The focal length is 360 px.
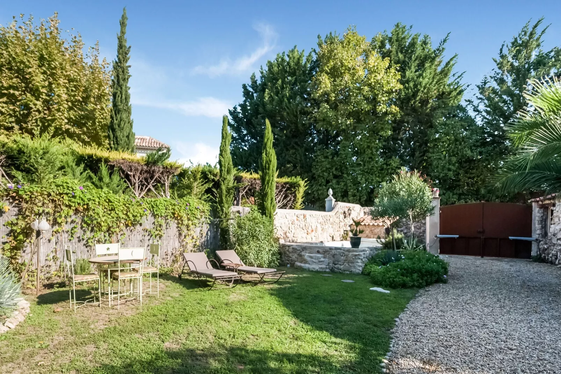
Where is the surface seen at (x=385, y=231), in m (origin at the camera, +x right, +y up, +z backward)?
(4.64, -1.99, -15.76)

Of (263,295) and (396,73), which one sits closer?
(263,295)

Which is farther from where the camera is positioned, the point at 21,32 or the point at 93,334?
the point at 21,32

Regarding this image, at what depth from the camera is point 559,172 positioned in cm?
741

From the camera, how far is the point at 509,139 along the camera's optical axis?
695 inches

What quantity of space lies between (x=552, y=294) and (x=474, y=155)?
12394 mm

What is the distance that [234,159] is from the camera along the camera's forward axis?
23500mm

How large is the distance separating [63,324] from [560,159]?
9.41 m

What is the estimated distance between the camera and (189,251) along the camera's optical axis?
9.66 meters

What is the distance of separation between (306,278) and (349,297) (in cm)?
204

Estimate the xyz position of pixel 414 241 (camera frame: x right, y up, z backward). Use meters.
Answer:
(4.47, -1.80, -11.88)

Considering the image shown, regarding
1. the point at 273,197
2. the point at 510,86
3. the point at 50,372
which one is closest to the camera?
the point at 50,372

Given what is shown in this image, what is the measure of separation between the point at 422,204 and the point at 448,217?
5.06 meters

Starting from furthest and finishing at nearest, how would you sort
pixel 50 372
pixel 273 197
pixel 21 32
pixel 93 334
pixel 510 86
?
pixel 510 86, pixel 21 32, pixel 273 197, pixel 93 334, pixel 50 372

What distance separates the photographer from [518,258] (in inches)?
573

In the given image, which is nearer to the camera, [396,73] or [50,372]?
[50,372]

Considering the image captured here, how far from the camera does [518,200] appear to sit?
1850 cm

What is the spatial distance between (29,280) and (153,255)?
2.43 m

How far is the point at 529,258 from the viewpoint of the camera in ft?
47.1

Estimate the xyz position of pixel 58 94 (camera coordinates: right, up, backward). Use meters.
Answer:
(-8.49, 3.53, -13.59)

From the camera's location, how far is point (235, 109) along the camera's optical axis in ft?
82.0

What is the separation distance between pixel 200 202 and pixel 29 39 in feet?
34.4

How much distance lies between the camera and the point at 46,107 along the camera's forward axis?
1375 cm
